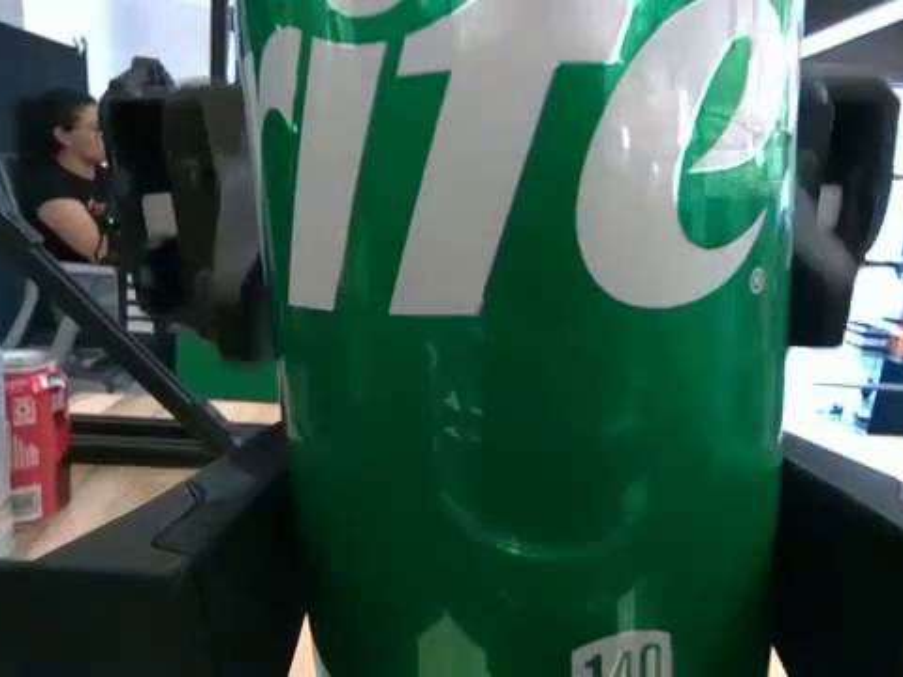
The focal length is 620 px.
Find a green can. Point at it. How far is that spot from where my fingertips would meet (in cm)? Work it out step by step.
Where the fingertips would meet: pixel (538, 441), depth ≈ 10.9 cm
Green can: pixel (525, 151), depth ≈ 5.8 cm
Forward = object depth - fingertip depth = 5.8 - 10.9 = -5.1 cm
Right of the fingertips ≈ -0.6 cm
Down from the fingertips ≈ -3.6 cm
Straight-line distance = sqrt(forward^2 + right^2 + down^2) = sqrt((-5.1)^2 + (-0.6)^2 + (-3.6)^2) = 6.3 cm
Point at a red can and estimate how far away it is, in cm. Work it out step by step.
Position in the image: (36, 384)
Opposite edges: (34, 351), (43, 516)
Size in the image = sqrt((43 - 34)^2 + (516 - 351)^2) = 165 px
Real size ≈ 12.2 cm
Distance from the camera = focal length * real size / size in the image = 620 * 12.2 / 165 = 45.8 cm
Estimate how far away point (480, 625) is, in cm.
6.6
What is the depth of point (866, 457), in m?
0.33
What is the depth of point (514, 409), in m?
0.06
